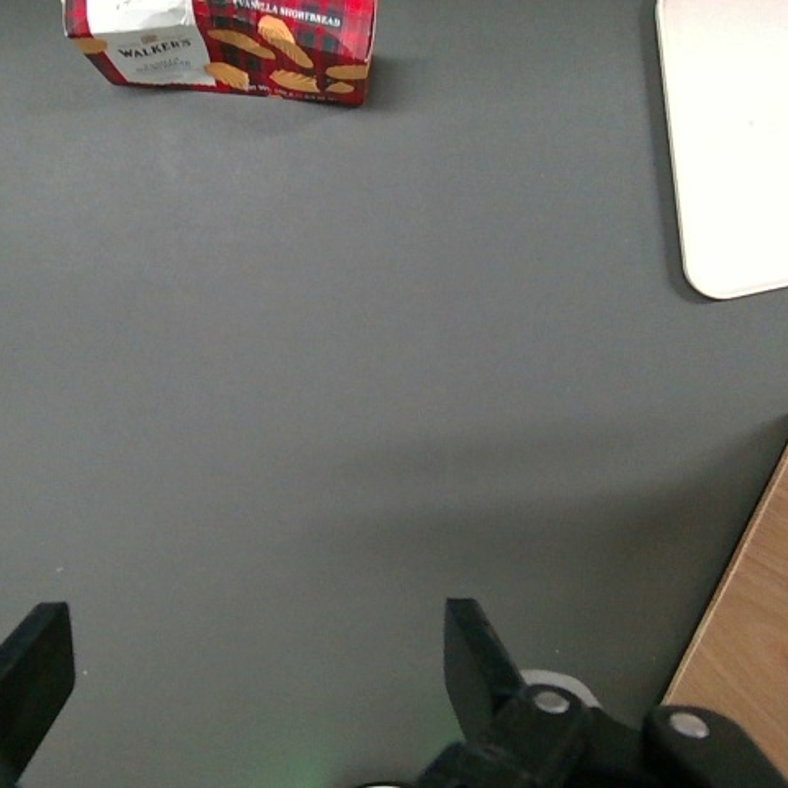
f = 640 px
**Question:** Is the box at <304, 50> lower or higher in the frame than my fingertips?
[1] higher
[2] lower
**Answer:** [1]

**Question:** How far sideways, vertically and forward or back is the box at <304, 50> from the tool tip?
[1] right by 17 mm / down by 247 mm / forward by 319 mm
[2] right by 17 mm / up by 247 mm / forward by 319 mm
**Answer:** [2]

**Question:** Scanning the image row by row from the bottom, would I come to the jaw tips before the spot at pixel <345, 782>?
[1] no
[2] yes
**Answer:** [1]

